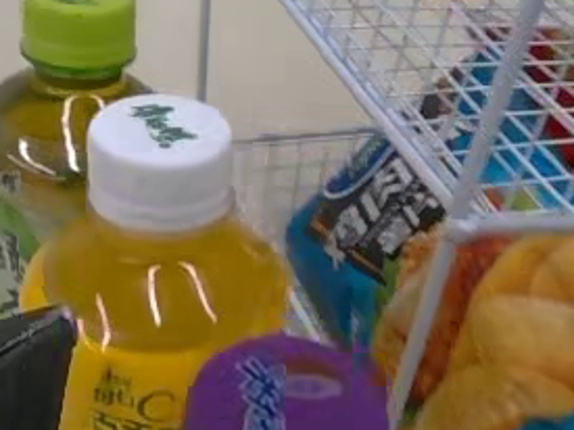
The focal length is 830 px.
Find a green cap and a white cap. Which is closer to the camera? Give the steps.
Green cap: pixel (80, 13), depth ~ 21.0 cm
White cap: pixel (157, 149), depth ~ 16.1 cm
Comparison: 16.1 < 21.0
Answer: white cap
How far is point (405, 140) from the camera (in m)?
0.18
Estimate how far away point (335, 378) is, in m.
0.12
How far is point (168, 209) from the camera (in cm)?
16.3
